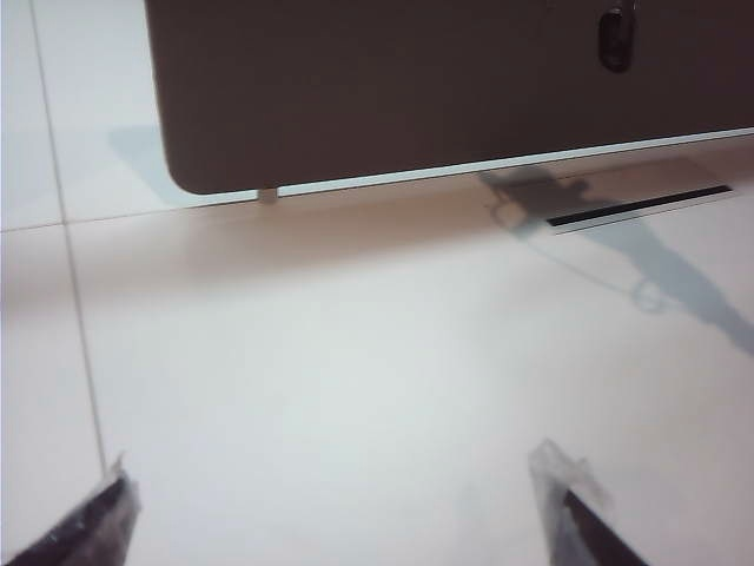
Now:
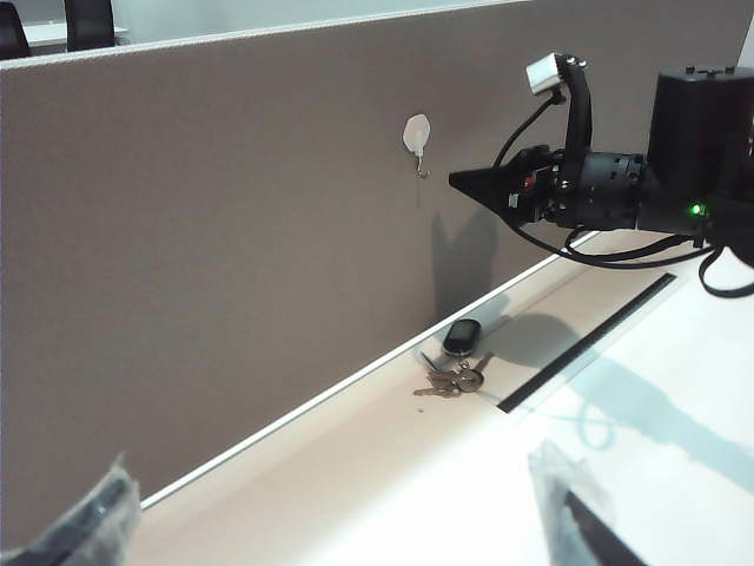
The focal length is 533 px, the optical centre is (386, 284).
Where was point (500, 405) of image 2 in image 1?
[548, 219]
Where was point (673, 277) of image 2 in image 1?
[730, 189]
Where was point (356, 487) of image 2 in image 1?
[427, 228]
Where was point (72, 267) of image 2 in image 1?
out of view
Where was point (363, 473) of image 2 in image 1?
[434, 223]
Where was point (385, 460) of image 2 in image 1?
[451, 222]
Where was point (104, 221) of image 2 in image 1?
out of view
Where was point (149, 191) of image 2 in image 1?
out of view
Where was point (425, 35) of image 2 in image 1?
out of view
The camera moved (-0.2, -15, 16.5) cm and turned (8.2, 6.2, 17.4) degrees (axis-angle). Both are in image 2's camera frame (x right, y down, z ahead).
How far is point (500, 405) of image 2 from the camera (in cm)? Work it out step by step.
Match in image 1: (548, 219)
Lens distortion: small
Without the rotation = (548, 219) rotated by (-8.2, -6.2, -17.4) degrees = (472, 260)
Parallax in y = 260 − 405 = -145 px
Pixels from centre = 260 − 284 = -24 px
Depth = (focal length × move down − pixels from centre × move ahead) ÷ parallax = (533 × (-15) − (-24) × 16.5) ÷ (-145) = (-7995 − (-396)) ÷ (-145) = -7599 ÷ (-145) = 52.4 cm
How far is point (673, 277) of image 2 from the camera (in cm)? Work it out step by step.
Match in image 1: (730, 189)
Lens distortion: small
Without the rotation = (730, 189) rotated by (-8.2, -6.2, -17.4) degrees = (618, 187)
Parallax in y = 187 − 277 = -90 px
Pixels from centre = 187 − 284 = -97 px
Depth = (focal length × move down − pixels from centre × move ahead) ÷ parallax = (533 × (-15) − (-97) × 16.5) ÷ (-90) = (-7995 − (-1600.5)) ÷ (-90) = -6394.5 ÷ (-90) = 71.0 cm
